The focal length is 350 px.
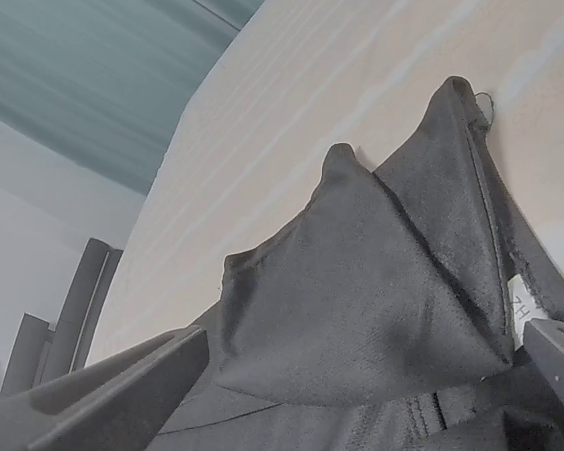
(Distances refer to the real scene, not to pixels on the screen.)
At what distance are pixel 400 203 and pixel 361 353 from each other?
0.069 m

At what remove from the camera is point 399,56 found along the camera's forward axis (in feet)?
0.688

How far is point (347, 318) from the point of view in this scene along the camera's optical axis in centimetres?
15.3

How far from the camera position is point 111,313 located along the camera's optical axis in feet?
2.859

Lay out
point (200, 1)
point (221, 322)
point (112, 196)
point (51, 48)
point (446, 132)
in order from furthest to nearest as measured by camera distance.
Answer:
point (112, 196) → point (51, 48) → point (200, 1) → point (221, 322) → point (446, 132)

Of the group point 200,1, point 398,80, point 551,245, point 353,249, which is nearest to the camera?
point 551,245

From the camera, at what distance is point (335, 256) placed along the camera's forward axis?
180mm

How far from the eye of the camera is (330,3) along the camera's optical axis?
0.402 meters

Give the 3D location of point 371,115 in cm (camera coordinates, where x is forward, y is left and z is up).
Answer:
(21.3, -5.7, 7.0)

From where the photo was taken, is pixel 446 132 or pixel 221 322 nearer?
pixel 446 132

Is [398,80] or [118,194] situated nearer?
[398,80]

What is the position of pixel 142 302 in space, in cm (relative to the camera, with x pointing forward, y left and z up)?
(60.2, 24.1, -13.6)

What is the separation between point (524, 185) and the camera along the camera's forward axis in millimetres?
109

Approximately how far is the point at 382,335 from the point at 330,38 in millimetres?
323

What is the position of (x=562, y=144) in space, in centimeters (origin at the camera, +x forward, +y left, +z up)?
(9.7, -10.0, 2.6)

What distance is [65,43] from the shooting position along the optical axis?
1.747 meters

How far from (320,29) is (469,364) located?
0.403 m

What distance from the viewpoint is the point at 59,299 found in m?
2.169

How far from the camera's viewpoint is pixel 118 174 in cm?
253.0

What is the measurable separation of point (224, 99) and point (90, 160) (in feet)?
6.924

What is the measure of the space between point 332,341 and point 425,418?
5.3cm

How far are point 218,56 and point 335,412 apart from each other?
1882 mm
